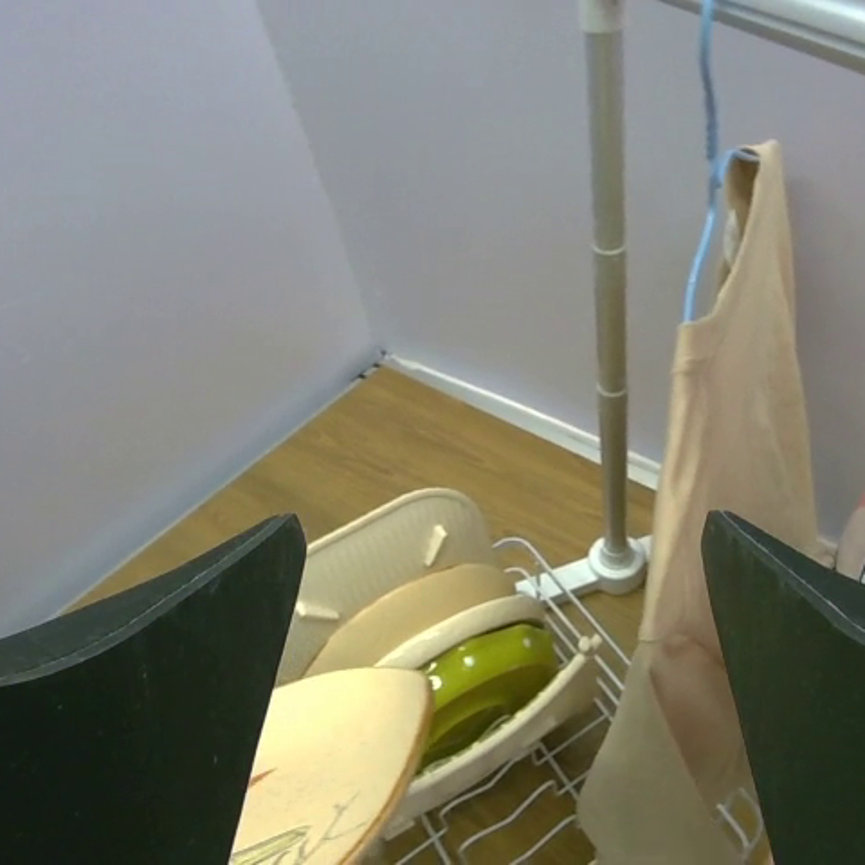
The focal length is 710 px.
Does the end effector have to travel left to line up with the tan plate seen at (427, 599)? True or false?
true
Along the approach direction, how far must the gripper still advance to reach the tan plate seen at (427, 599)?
roughly 160mm
